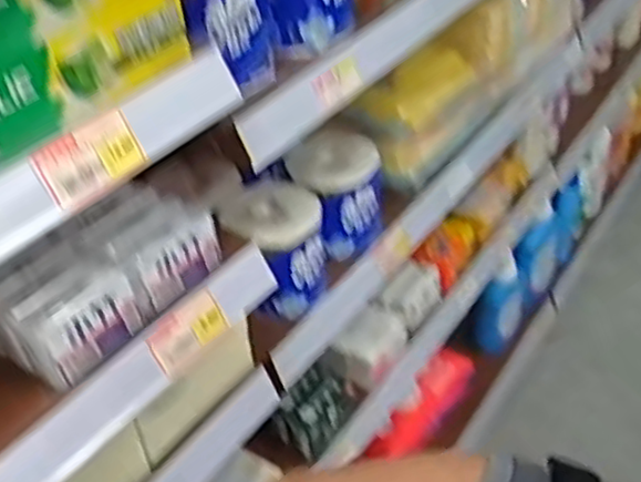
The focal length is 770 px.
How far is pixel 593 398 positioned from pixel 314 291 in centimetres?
93.9

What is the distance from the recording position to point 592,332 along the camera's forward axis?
5.767ft

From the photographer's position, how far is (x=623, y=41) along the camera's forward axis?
5.819 ft

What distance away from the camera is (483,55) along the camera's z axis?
41.16 inches

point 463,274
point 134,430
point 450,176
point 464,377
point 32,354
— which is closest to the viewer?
point 32,354

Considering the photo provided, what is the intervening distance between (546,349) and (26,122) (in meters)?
1.321

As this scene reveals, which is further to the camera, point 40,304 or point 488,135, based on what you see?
point 488,135

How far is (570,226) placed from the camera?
1.661 metres

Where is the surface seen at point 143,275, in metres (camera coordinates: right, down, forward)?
(-0.133, 0.026, 0.578)

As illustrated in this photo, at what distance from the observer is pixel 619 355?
1702 mm

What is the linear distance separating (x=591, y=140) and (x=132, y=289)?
1.368m

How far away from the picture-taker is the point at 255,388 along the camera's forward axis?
0.776 m

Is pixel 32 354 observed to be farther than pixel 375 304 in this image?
No

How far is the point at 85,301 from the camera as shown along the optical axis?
1.763 feet

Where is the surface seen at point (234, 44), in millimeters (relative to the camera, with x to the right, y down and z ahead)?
(-71, -161, 632)

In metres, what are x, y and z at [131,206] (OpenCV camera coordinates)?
(-0.156, -0.028, 0.634)

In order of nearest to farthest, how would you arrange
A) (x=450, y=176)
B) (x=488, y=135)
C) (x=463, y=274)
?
1. (x=450, y=176)
2. (x=488, y=135)
3. (x=463, y=274)

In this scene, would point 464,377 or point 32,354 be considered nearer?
point 32,354

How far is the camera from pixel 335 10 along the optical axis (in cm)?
71.4

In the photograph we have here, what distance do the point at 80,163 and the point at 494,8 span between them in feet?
2.379

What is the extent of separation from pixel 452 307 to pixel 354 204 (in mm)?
501

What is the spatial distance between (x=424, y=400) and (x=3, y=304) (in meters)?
0.949

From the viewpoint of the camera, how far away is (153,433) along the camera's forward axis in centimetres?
68.1
